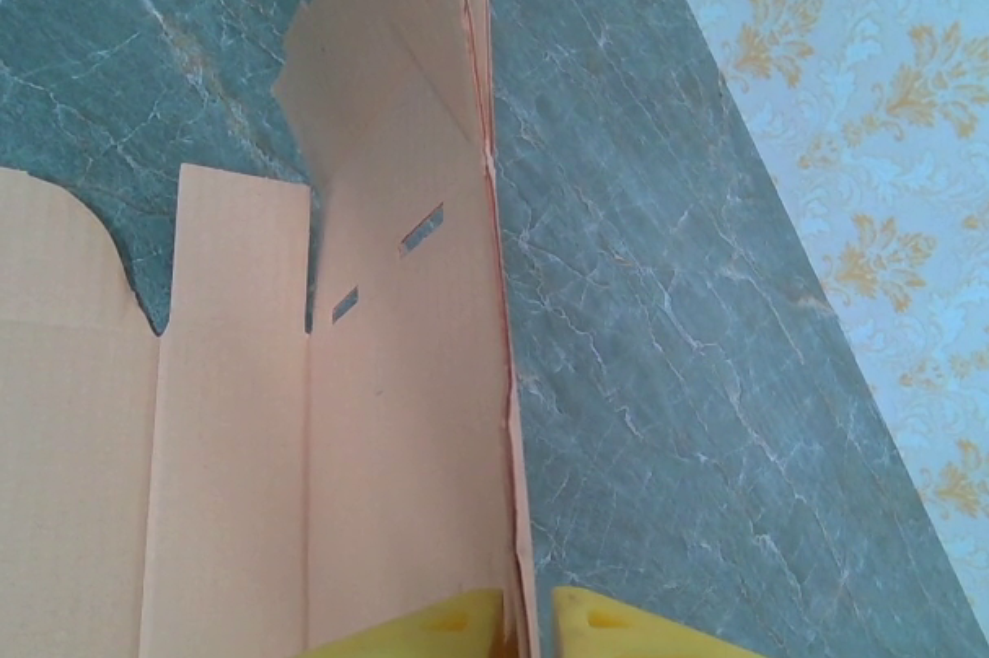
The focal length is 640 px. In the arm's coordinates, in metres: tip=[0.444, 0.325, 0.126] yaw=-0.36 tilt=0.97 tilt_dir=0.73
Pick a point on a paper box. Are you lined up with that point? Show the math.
Paper box: at (237, 489)
Going straight down, the gripper lands at: (341, 620)
Offset right in the image ≈ -0.026 m
Offset up in the image ≈ 0.033 m
Image right, in the arm's axes = (cos(yaw), sin(yaw)) = (cos(-0.36), sin(-0.36)) = (0.936, -0.352)
Image up, in the arm's axes = (-sin(yaw), cos(yaw)) = (0.352, 0.936)
Move = offset right * image right + offset up * image up = -0.026 * (0.936, -0.352) + 0.033 * (0.352, 0.936) = (-0.013, 0.040) m
Goal = tip + move = (0.444, 0.325) + (-0.013, 0.040) = (0.431, 0.365) m
Length of the move = sqrt((-0.013)^2 + 0.040^2) = 0.042 m
Lined up (within 0.02 m)? 0.042 >= 0.02, so no
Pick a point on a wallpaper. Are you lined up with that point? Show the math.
Wallpaper: at (892, 106)
Going straight down, the gripper lands at: (341, 620)
Offset right in the image ≈ 0.249 m
Offset up in the image ≈ 0.256 m
Image right, in the arm's axes = (cos(yaw), sin(yaw)) = (cos(-0.36), sin(-0.36)) = (0.936, -0.352)
Image up, in the arm's axes = (-sin(yaw), cos(yaw)) = (0.352, 0.936)
Move = offset right * image right + offset up * image up = 0.249 * (0.936, -0.352) + 0.256 * (0.352, 0.936) = (0.323, 0.152) m
Goal = tip + move = (0.444, 0.325) + (0.323, 0.152) = (0.767, 0.477) m
Length of the move = sqrt(0.323^2 + 0.152^2) = 0.357 m
Lined up (within 0.02 m)? 0.357 >= 0.02, so no
